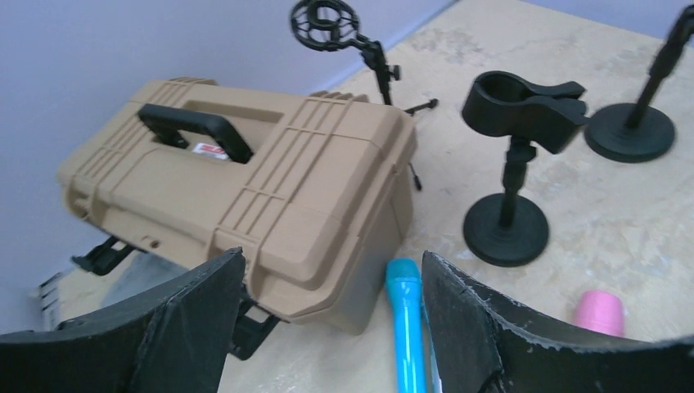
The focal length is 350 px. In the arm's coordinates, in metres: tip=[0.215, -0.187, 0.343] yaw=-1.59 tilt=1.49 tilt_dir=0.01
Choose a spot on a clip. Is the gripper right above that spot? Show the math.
Clip: at (524, 102)
Spot straight below the gripper: (422, 387)
Gap right in the image ~ 0.132 m
Gap up in the image ~ 0.171 m
Image right, in the arm's axes = (cos(yaw), sin(yaw)) = (cos(-1.59), sin(-1.59)) = (-0.019, -1.000)
Image up, in the arm's axes = (-sin(yaw), cos(yaw)) = (1.000, -0.019)
Move = gap right * image right + gap up * image up = 0.132 * (-0.019, -1.000) + 0.171 * (1.000, -0.019) = (0.168, -0.135) m
Target = tip + move = (0.215, -0.187) + (0.168, -0.135) = (0.383, -0.322) m
Length of the move = sqrt(0.168**2 + (-0.135)**2) = 0.216 m
Lined up (within 0.02 m)? 0.216 >= 0.02, so no
